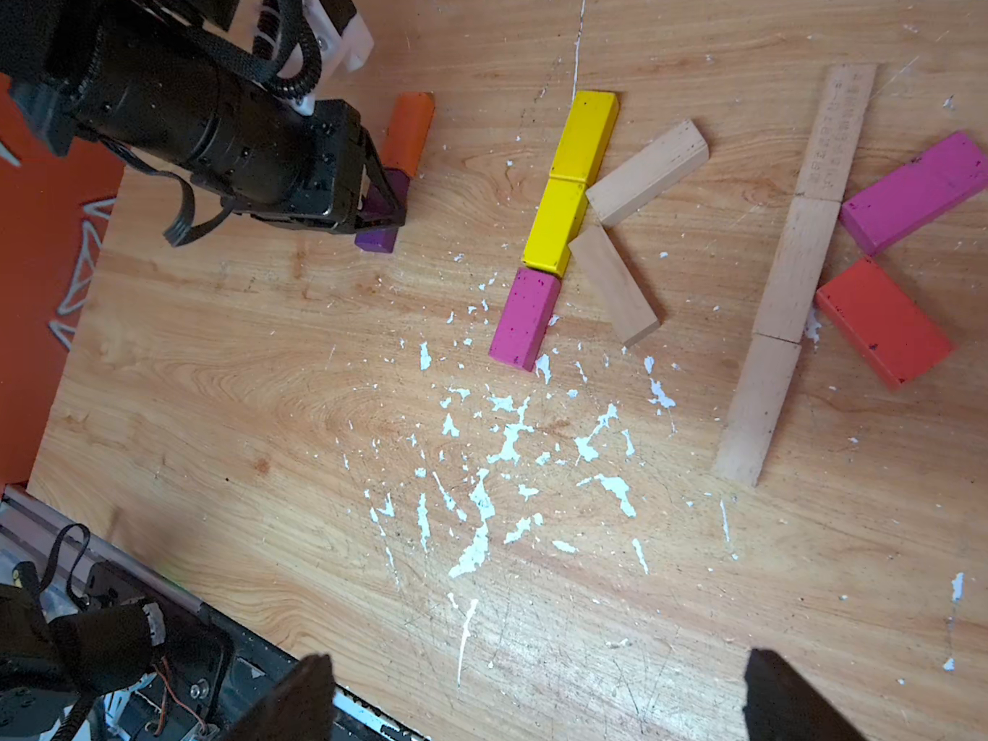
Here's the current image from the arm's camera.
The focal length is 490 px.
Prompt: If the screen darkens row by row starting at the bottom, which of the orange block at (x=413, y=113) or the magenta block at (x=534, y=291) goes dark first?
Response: the magenta block

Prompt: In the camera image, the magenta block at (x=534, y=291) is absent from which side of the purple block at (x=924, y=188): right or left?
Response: right

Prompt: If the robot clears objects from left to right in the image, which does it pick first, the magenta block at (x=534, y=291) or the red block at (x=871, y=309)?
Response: the magenta block

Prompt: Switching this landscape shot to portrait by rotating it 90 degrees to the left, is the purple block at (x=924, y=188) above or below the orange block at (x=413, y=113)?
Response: above

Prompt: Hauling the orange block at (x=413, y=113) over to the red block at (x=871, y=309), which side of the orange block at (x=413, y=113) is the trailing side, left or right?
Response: left

